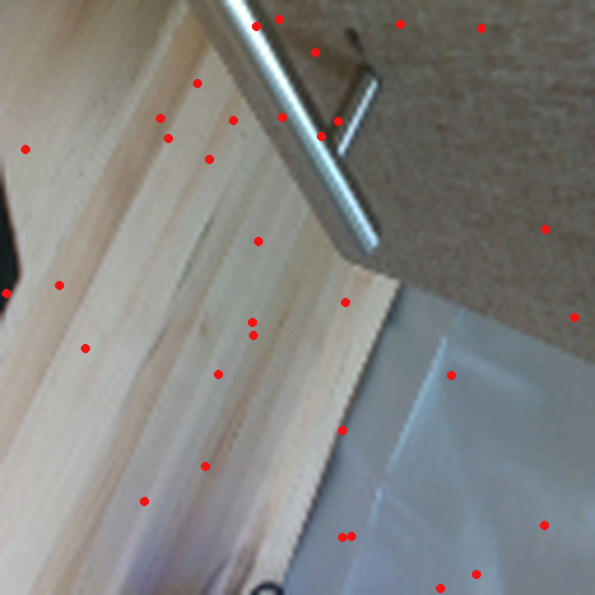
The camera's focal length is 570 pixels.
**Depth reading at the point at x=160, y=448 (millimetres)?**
546

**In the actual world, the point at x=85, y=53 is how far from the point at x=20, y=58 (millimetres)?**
46

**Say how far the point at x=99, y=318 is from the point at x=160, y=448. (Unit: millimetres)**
119

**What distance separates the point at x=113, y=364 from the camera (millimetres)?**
501

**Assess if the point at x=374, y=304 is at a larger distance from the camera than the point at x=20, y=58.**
yes

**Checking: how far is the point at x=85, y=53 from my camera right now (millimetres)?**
432

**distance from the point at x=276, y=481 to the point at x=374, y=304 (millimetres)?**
196

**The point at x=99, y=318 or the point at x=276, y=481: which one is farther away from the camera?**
point at x=276, y=481

